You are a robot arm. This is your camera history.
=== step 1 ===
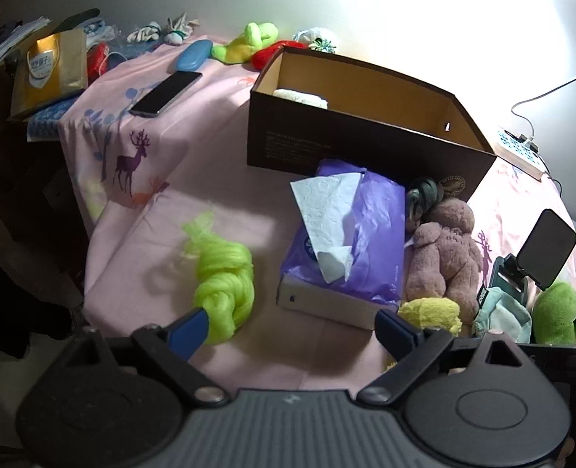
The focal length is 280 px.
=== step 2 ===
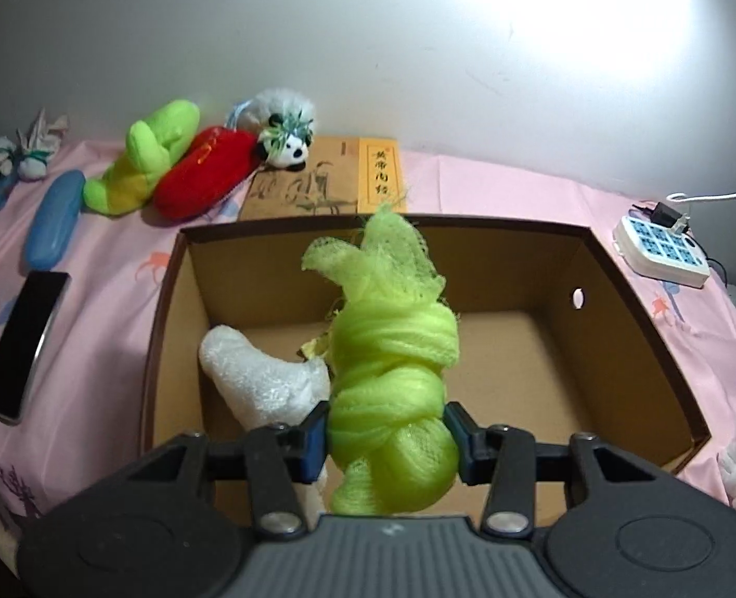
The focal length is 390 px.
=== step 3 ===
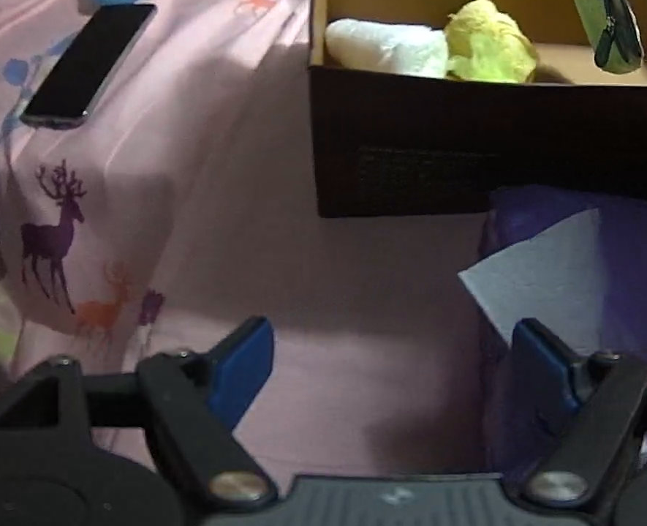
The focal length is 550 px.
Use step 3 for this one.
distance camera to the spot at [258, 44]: 0.465 m
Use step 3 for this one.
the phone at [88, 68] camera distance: 0.450 m
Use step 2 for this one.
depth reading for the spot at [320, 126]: 0.513 m
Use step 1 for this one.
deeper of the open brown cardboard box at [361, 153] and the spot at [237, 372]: the open brown cardboard box at [361, 153]
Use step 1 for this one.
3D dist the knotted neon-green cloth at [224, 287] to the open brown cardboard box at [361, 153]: 0.214 m
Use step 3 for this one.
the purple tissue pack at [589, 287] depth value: 0.209 m
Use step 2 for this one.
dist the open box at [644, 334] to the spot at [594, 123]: 0.415 m
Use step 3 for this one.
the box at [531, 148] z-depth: 0.267 m
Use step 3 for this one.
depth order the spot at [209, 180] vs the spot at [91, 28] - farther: the spot at [91, 28]
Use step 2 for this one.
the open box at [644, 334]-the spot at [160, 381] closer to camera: the spot at [160, 381]
